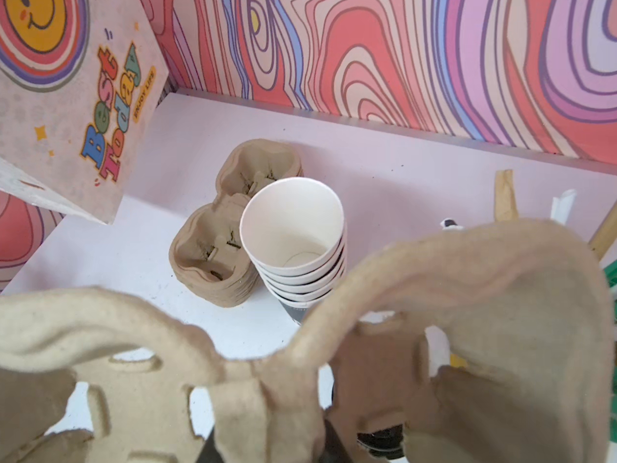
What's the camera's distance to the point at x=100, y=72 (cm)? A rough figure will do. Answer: 29 cm
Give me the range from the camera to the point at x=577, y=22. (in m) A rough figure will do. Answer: 0.43 m
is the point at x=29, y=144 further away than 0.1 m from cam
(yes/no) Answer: Yes
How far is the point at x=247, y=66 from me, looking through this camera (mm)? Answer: 646 mm
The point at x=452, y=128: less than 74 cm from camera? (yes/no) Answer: Yes
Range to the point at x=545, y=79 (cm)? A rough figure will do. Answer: 48 cm
